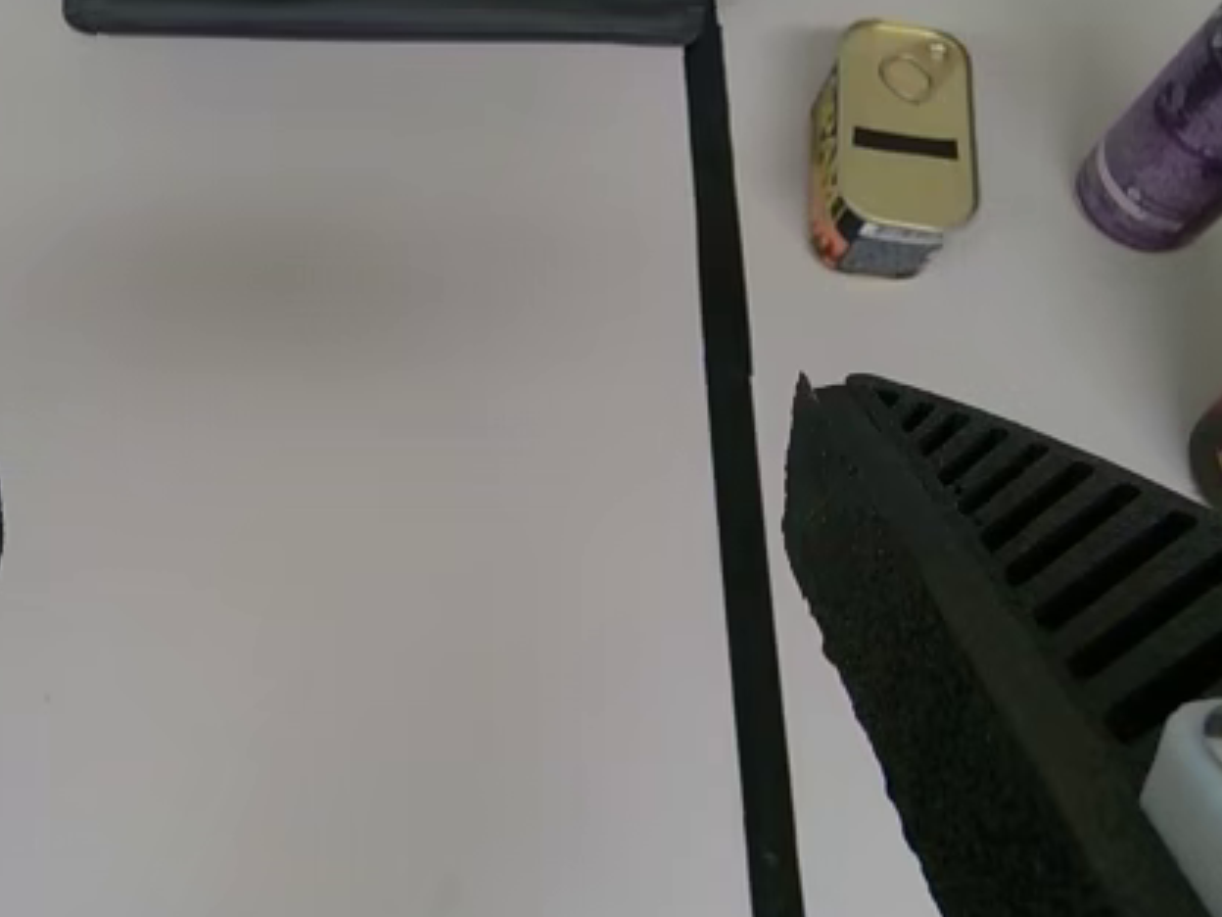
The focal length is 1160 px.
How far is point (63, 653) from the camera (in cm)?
41.8
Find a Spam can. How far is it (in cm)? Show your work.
Location: (894, 116)
Endpoints: (894, 24), (894, 274)
Size in pixels = 274 - 24 = 250 px
Actual size ≈ 10.8 cm
Distance = focal length * actual size / size in pixels = 1160 * 10.8 / 250 = 50.1 cm
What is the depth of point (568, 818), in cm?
39.8
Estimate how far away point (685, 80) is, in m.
0.531
